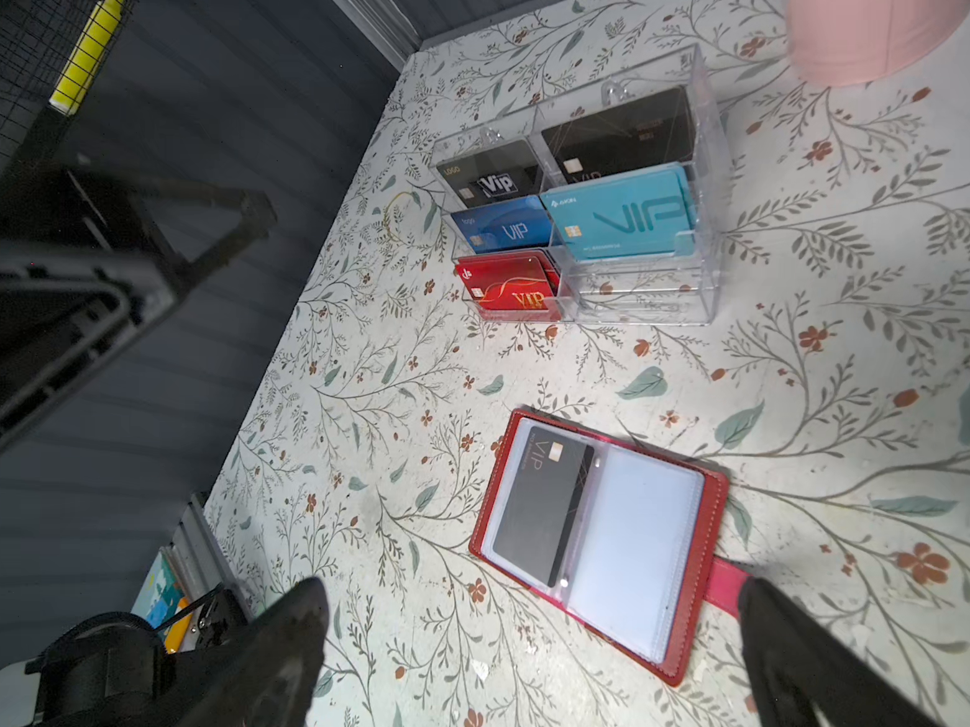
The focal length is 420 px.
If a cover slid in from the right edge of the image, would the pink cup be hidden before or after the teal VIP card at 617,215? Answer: before
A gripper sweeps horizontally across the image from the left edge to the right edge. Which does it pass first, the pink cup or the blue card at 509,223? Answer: the blue card
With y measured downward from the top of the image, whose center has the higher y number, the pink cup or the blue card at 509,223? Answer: the blue card
